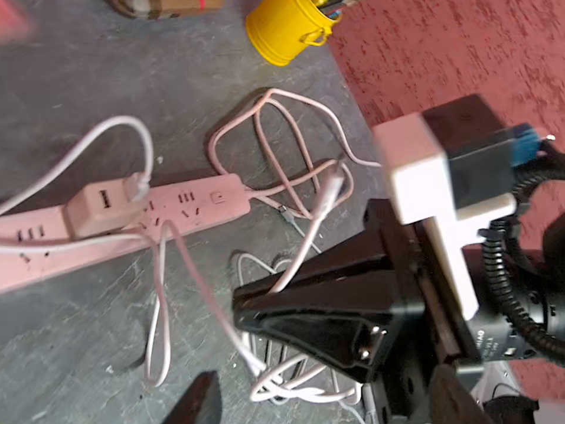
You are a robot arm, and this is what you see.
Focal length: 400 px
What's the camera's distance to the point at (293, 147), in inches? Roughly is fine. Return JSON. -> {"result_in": 22}
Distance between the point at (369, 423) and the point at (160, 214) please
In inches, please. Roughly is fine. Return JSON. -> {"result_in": 13}
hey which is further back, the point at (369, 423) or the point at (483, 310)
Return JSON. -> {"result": "point at (369, 423)"}
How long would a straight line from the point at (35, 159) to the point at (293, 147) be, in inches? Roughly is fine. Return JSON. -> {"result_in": 12}
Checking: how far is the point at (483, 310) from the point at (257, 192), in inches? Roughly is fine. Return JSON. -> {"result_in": 13}
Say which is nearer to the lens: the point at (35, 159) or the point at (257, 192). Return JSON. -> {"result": "point at (35, 159)"}
